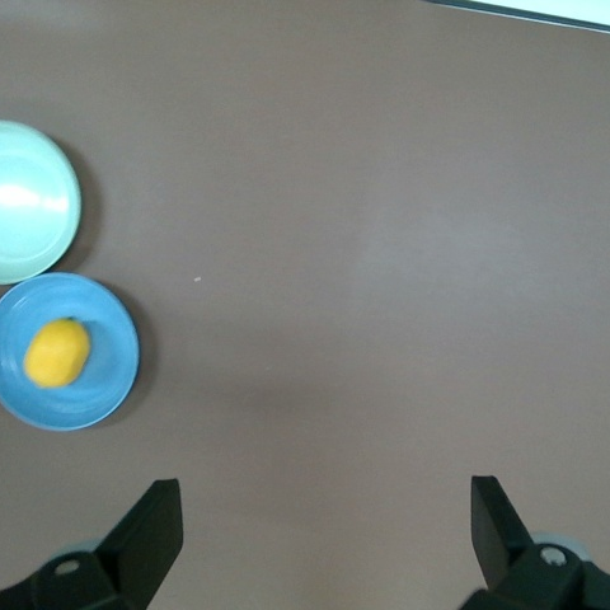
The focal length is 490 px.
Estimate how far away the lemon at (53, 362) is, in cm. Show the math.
Physical size ≈ 8.9 cm
Edges: (41, 387), (74, 320)
Size in the image = √((74 − 41)² + (387 − 320)²) = 75 px
Distance from the camera = focal length × physical size / size in the image = 490 × 8.9 / 75 = 58.1 cm
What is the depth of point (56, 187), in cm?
61.3
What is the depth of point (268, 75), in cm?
60.8
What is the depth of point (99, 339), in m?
0.624
